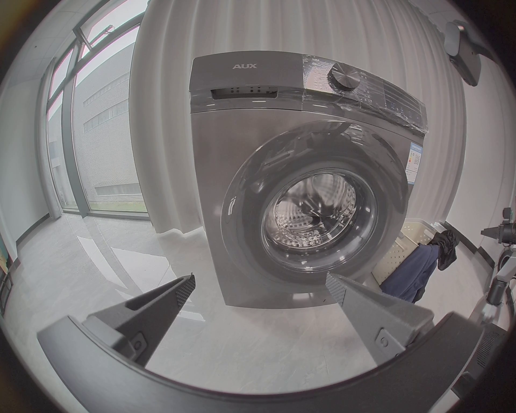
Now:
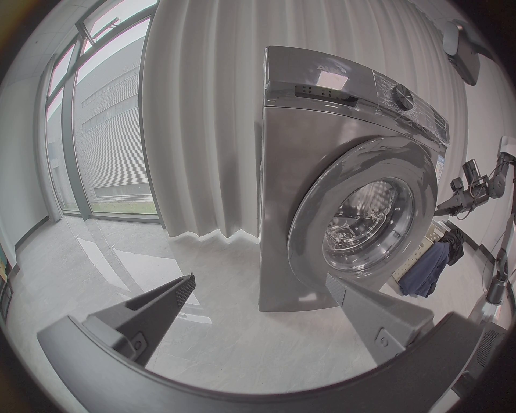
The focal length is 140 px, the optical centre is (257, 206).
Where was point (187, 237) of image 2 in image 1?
[173, 234]
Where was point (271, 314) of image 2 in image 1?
[238, 310]
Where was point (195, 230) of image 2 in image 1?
[179, 227]
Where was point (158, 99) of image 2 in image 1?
[144, 104]
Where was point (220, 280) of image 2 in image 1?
[196, 274]
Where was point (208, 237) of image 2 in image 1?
[192, 234]
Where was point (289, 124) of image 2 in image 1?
[212, 126]
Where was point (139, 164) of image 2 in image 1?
[130, 164]
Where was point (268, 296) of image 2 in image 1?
[229, 291]
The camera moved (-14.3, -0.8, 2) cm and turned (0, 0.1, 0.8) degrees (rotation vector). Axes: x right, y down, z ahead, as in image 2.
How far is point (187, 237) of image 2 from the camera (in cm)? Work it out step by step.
In image 1: (173, 234)
Lens distortion: too large to triangulate
Depth ~ 100.0 cm
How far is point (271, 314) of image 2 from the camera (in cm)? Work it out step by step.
In image 1: (238, 310)
Lens distortion: too large to triangulate
Depth ~ 52.3 cm
